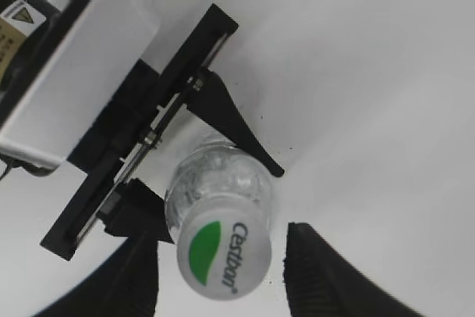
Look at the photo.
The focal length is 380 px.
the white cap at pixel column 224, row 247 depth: 0.120 meters
